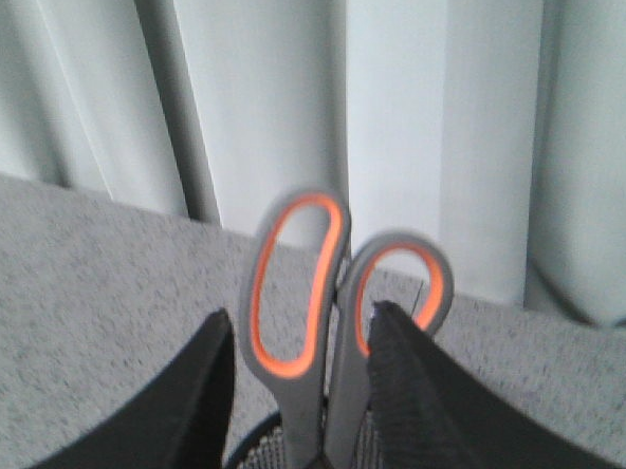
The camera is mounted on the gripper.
Q1. displacement to the scissors, fingertip origin, gripper axes
a) 0.4 cm to the right; 8.2 cm down; 5.3 cm forward b) 0.4 cm to the right; 8.2 cm up; 5.3 cm forward
A1. a) 0.4 cm to the right; 8.2 cm down; 5.3 cm forward

